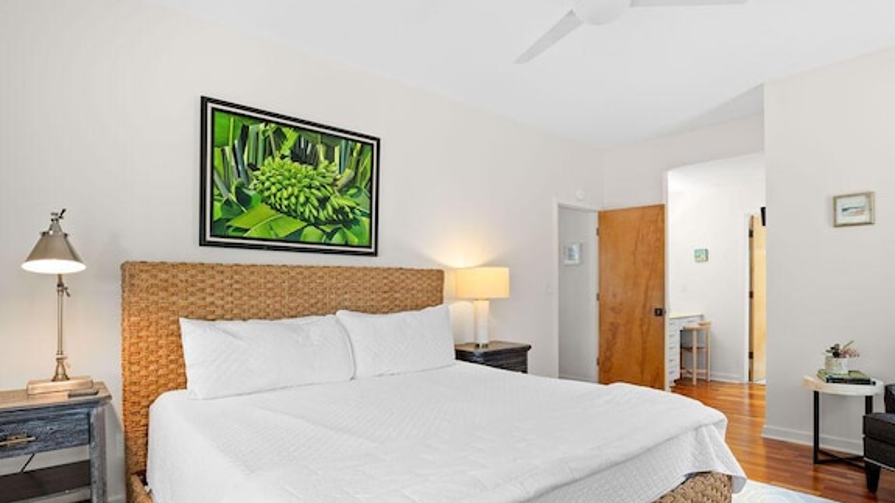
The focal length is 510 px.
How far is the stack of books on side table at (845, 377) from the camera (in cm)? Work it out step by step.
Edges: (816, 375), (872, 378)
True span ≈ 36.1 cm
Apparent span = √((872 − 816)² + (378 − 375)²) = 56 px
Depth = focal length × true span / apparent span = 510 × 36.1 / 56 = 328.8 cm
